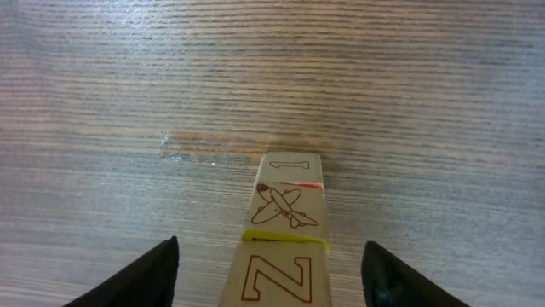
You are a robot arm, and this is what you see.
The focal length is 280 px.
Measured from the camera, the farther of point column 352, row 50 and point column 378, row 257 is point column 352, row 50.
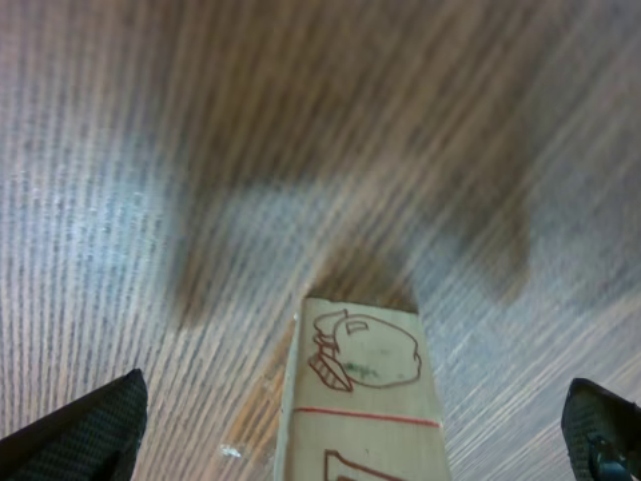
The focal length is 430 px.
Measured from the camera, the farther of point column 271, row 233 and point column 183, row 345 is point column 183, row 345.
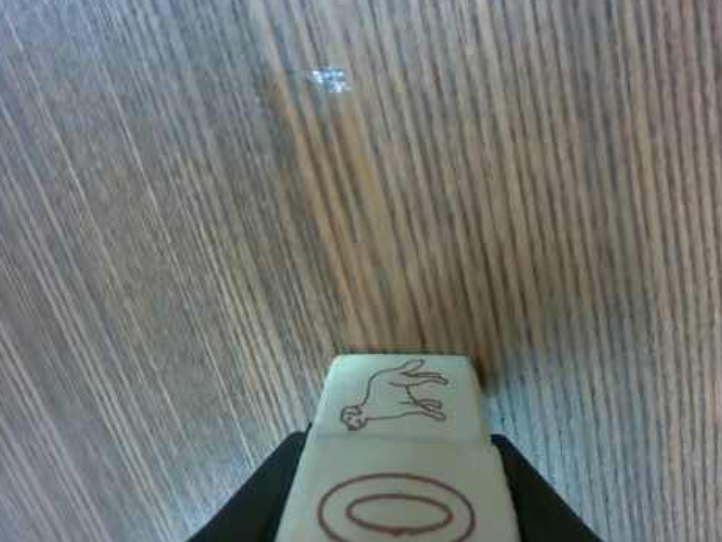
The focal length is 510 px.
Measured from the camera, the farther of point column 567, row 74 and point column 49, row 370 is point column 49, row 370.
